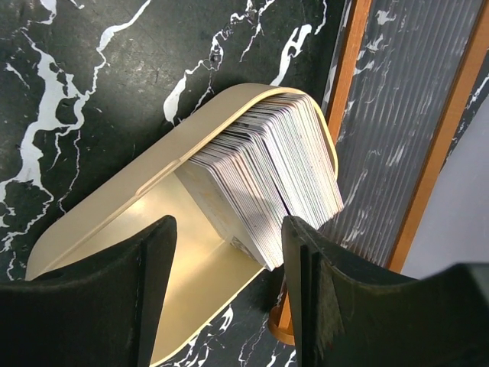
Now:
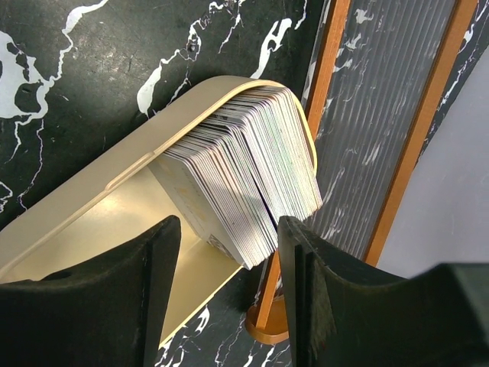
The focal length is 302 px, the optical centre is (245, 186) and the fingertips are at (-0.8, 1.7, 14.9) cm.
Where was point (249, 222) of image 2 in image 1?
[270, 225]
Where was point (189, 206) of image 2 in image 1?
[213, 209]
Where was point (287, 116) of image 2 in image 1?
[307, 122]
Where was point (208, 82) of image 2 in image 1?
[230, 91]
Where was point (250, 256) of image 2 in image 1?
[272, 257]
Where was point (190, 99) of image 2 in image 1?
[213, 107]
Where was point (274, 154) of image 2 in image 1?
[294, 159]
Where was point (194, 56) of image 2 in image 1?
[216, 65]
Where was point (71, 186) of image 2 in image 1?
[105, 192]
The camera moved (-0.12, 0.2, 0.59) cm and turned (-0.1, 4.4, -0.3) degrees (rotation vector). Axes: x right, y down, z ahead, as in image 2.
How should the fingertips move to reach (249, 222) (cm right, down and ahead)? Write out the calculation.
In image 1: (270, 225)
Lens distortion: small
Without the rotation = (270, 225) rotated by (0.1, -4.4, 0.3) degrees = (247, 224)
Disparity in x = 247 - 249 = -2 px, too small to triangulate
Depth ~ 15.8 cm
Right of the camera = (x - centre x) * depth / focal length = (249 - 245) * 15.8 / 302 = 0.2 cm
Down from the camera = (y - centre y) * depth / focal length = (222 - 186) * 15.8 / 302 = 1.9 cm
From the fingertips = (right, down, depth) - fingertips = (0.2, 1.9, 15.8) - (-0.8, 1.7, 14.9) = (1.0, 0.2, 0.9) cm
Between the fingers? yes
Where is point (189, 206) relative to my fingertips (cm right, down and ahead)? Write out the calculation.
In image 1: (213, 209)
Lens distortion: small
Without the rotation = (213, 209) rotated by (0.1, -4.4, 0.3) degrees = (189, 208)
Disparity in y = 208 - 206 = 2 px, too small to triangulate
Depth ~ 16.7 cm
Right of the camera = (x - centre x) * depth / focal length = (189 - 245) * 16.7 / 302 = -3.1 cm
Down from the camera = (y - centre y) * depth / focal length = (206 - 186) * 16.7 / 302 = 1.1 cm
From the fingertips = (right, down, depth) - fingertips = (-3.1, 1.1, 16.7) - (-0.8, 1.7, 14.9) = (-2.3, -0.6, 1.8) cm
Between the fingers? no
